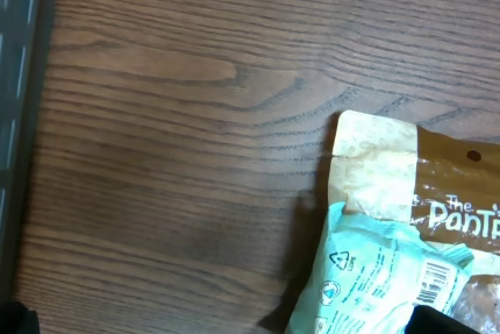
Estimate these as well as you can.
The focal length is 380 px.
Q1. If this image were projected onto a thin screen and watched from in front of the screen, would the brown Pantree pouch at pixel (486, 196) appear to the right or left of the pale green packet at pixel (380, 275)?
[A] right
[B] left
A1. [A] right

Q2. Wedging a spacer between the brown Pantree pouch at pixel (486, 196) and the pale green packet at pixel (380, 275), should it be placed just left or right of the pale green packet at pixel (380, 275) in the image?
[A] left
[B] right
A2. [B] right

Q3. If the image is read out row by row starting from the top, is the pale green packet at pixel (380, 275) reached after the brown Pantree pouch at pixel (486, 196)?
[A] yes
[B] no
A3. [A] yes

